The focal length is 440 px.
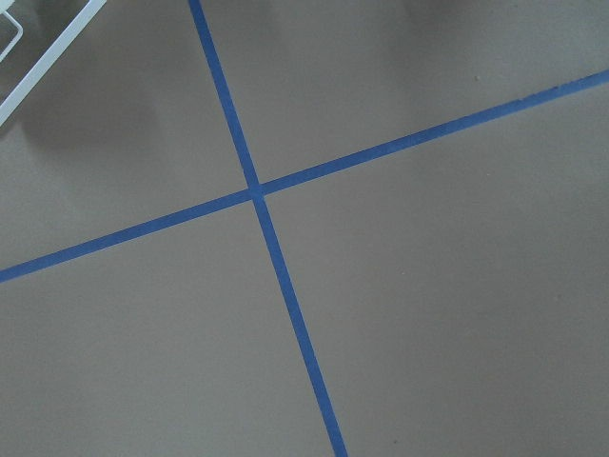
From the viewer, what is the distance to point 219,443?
1.193 ft

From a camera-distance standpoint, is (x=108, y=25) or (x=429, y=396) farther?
(x=108, y=25)

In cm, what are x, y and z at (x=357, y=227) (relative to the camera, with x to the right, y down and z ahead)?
(4.3, -0.3, 36.8)

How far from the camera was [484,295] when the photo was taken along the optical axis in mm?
360

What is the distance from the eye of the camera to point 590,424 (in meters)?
0.356

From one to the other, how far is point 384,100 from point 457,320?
0.628 ft

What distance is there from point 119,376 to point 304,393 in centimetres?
15.5

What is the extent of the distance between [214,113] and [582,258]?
0.328m

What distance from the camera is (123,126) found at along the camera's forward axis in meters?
0.379

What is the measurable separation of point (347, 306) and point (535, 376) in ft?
0.530

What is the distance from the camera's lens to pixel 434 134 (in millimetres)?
368

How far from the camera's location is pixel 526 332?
14.13 inches

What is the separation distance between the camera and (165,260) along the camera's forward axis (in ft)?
1.222

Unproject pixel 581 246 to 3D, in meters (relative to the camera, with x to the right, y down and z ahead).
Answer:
(0.226, 0.012, 0.361)

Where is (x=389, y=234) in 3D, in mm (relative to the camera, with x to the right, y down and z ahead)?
(70, 3, 366)

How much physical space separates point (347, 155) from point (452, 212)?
0.098 m

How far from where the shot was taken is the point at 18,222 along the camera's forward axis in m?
0.378

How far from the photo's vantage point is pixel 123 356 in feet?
1.215

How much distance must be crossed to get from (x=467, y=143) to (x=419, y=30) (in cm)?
10.4
